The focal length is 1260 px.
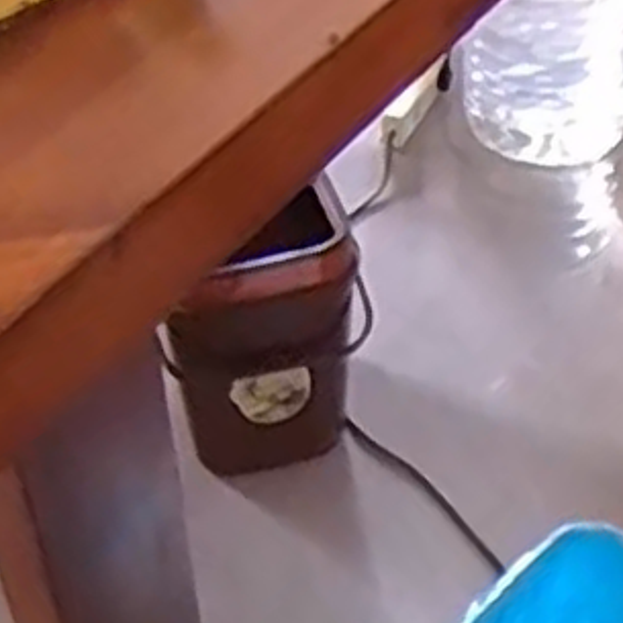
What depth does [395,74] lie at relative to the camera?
0.673m

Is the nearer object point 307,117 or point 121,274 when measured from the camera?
point 121,274

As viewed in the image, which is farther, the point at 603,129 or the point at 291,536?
the point at 603,129

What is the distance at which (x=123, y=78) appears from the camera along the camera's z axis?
62.2 cm

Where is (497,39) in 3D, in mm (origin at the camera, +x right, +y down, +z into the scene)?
(254, -372, 1731)

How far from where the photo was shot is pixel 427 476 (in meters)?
1.350

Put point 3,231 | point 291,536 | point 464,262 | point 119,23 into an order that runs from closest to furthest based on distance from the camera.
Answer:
point 3,231 → point 119,23 → point 291,536 → point 464,262

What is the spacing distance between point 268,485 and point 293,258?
0.884 ft

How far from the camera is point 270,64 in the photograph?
0.618 m

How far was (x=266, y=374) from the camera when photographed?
4.084ft

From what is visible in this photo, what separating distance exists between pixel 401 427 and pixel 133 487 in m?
0.600

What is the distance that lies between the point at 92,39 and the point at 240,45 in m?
0.090

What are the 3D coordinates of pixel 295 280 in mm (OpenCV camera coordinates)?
(-15, -29, 1172)

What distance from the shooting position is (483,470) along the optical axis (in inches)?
53.10

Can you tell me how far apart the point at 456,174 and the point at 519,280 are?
0.982 feet

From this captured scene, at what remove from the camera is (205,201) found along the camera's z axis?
0.563m

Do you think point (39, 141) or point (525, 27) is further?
point (525, 27)

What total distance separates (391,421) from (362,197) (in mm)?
406

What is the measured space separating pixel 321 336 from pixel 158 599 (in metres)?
0.417

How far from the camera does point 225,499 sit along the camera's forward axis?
124.1 cm

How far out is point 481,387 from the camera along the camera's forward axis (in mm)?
1528

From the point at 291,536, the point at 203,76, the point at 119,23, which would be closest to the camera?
the point at 203,76

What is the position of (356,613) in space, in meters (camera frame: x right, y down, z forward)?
(0.041, 0.286, 1.227)
